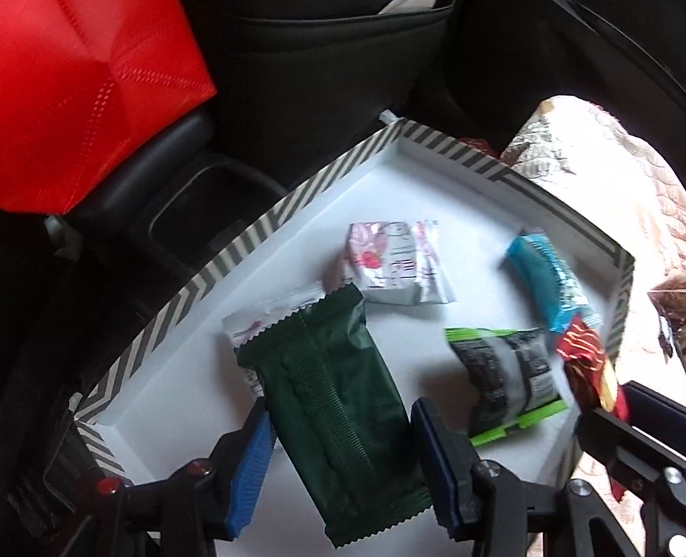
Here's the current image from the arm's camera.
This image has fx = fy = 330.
Operator: Give a pixel on a dark green snack packet, and its distance along the optical axis in meters. Answer "NOT_FOUND" if you can't see it.
Robot: column 332, row 406, 0.104 meters
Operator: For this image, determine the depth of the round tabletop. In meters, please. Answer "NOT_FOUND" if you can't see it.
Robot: NOT_FOUND
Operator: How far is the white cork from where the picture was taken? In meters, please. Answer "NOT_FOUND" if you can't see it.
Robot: NOT_FOUND
Operator: How far into the scene is the pink-and-white packet, counting from the camera? In meters, please. Answer "NOT_FOUND" if you can't see it.
Robot: 0.190 meters
